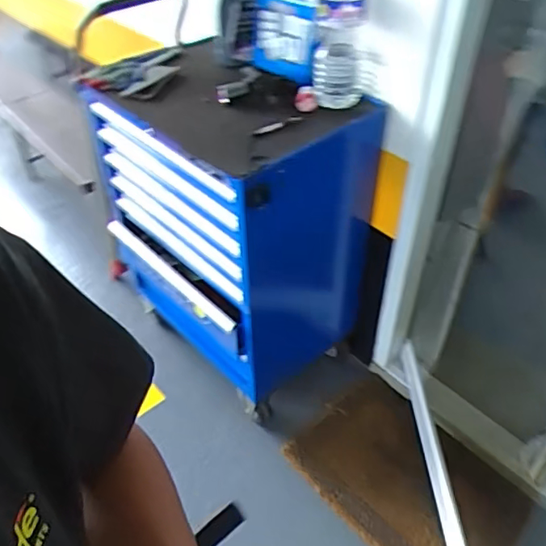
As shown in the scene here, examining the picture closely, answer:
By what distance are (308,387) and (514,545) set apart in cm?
79.6

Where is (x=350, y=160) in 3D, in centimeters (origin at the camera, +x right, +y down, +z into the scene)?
(21.7, -31.7, 151.8)

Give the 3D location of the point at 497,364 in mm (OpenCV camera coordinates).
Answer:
(762, 311, 1827)

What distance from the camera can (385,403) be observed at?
1.836 meters

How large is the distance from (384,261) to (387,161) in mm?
391

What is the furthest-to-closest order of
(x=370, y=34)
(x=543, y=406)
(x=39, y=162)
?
1. (x=39, y=162)
2. (x=543, y=406)
3. (x=370, y=34)

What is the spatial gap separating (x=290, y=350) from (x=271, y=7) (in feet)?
3.972

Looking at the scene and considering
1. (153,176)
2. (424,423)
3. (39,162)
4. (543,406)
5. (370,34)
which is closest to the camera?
(370,34)

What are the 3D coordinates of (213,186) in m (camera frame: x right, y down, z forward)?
(-0.135, -0.198, 1.227)

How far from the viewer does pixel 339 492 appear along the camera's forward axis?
5.387 feet

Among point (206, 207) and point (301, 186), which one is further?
point (301, 186)

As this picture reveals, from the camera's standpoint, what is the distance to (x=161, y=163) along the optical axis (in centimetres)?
142.1

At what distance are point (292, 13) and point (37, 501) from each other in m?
1.310

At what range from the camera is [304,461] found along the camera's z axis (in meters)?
1.722

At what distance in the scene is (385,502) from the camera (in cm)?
159.2

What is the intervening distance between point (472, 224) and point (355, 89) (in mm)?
888

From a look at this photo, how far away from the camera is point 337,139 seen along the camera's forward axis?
1.489 m

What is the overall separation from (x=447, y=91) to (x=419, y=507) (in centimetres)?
116.1

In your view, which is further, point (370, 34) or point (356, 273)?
point (356, 273)

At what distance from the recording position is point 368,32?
1.284 m

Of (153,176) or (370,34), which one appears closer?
(370,34)

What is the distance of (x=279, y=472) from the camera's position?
1.706 m

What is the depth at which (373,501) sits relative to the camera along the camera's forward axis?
1606 mm
